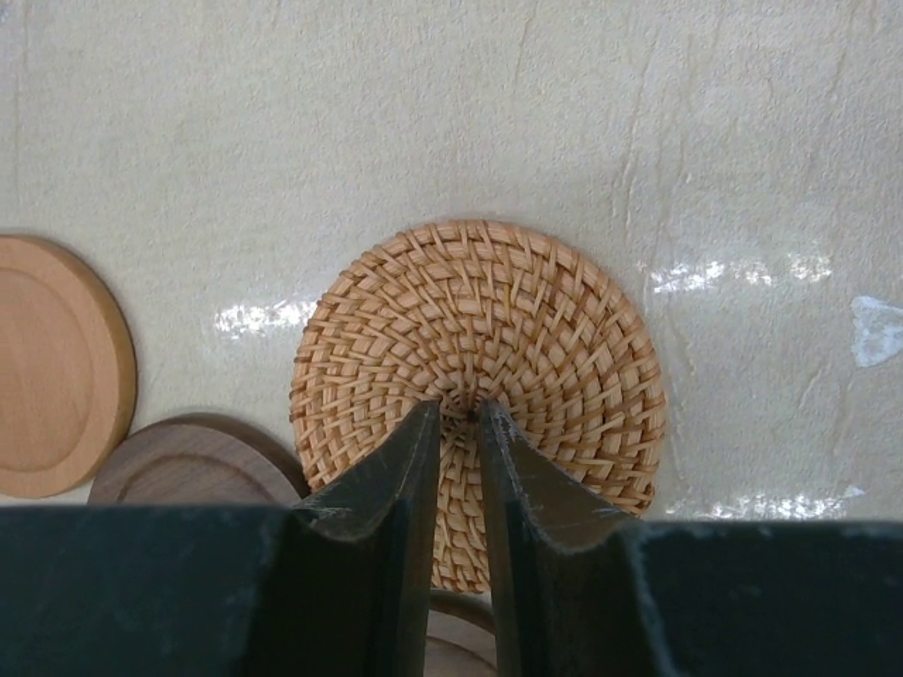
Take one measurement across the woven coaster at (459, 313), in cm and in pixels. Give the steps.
Physical size ≈ 10.6 cm
Edge pixels: (308, 479), (636, 315)
Apparent size = √((636 - 308)² + (479 - 315)²) = 367 px
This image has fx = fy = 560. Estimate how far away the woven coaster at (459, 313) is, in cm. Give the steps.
Depth = focal length × physical size / apparent size = 560 × 10.6 / 367 = 16.2 cm
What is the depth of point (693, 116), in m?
0.139
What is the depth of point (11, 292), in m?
0.183
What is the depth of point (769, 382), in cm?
14.3
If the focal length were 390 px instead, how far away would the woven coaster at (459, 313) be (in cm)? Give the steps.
Depth = focal length × physical size / apparent size = 390 × 10.6 / 367 = 11.3 cm
